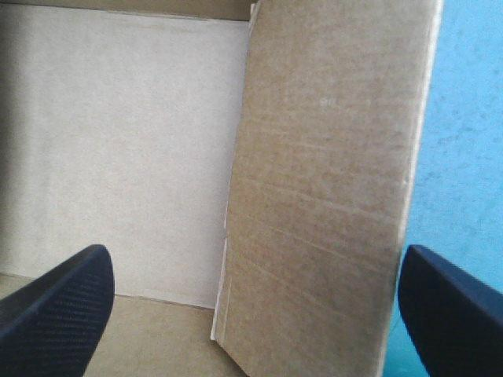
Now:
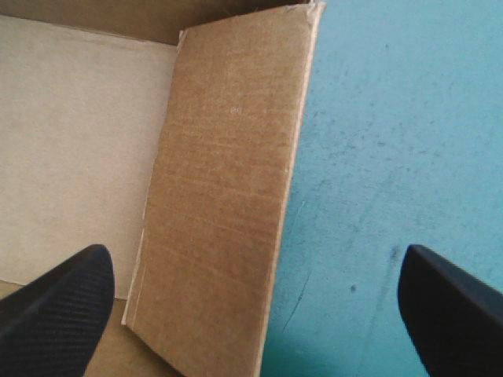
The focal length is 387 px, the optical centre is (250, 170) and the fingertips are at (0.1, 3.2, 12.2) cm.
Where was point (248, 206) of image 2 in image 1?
[350, 225]
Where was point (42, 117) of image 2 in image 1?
[108, 118]
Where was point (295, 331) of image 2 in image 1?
[396, 348]
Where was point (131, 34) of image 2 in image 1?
[192, 13]
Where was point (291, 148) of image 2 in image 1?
[410, 151]
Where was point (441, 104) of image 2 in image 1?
out of view
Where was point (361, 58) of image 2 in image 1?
[481, 11]
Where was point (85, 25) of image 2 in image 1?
[140, 8]
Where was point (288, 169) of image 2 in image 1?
[408, 180]
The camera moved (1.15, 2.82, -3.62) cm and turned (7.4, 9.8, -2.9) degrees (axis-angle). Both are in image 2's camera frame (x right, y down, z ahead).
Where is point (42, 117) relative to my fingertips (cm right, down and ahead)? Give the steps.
Match in image 1: (108, 118)
Lens distortion: small
With the camera's turn undone = (108, 118) rotated by (-7.4, -9.8, 2.9) degrees = (31, 157)
Shift in y = 157 - 117 = 40 px
Pixels from centre = 157 - 170 = -13 px
Depth = (focal length * move down - pixels from centre * move ahead) / shift = (387 * 2.82 - (-13) * (-3.62)) / 40 = (1091.34 - 47.06) / 40 = 1044.28 / 40 = 26.1 cm
Right of the camera ≈ -13.9 cm
Down from the camera ≈ -3.5 cm
From the fingertips = (right, down, depth) - fingertips = (-13.9, -3.5, 26.1) - (0.1, 3.2, 12.2) = (-14.0, -6.7, 13.9) cm
Is that point where the fingertips would close? no
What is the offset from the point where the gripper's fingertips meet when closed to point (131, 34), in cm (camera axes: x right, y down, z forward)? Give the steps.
Match in image 1: (192, 13)
Lens distortion: small
With the camera's turn undone = (192, 13) rotated by (-7.4, -9.8, 2.9) degrees = (133, 60)
Shift in y = 60 - 34 = 26 px
Pixels from centre = 60 - 170 = -110 px
Depth = (focal length * move down - pixels from centre * move ahead) / shift = (387 * 2.82 - (-110) * (-3.62)) / 26 = (1091.34 - 398.2) / 26 = 693.14 / 26 = 26.7 cm
Right of the camera = (x - centre x) * depth / focal length = (131 - 250) * 26.7 / 387 = -8.2 cm
Down from the camera = (y - centre y) * depth / focal length = (34 - 170) * 26.7 / 387 = -9.4 cm
From the fingertips = (right, down, depth) - fingertips = (-8.2, -9.4, 26.7) - (0.1, 3.2, 12.2) = (-8.3, -12.6, 14.5) cm
Is that point where the fingertips would close? no
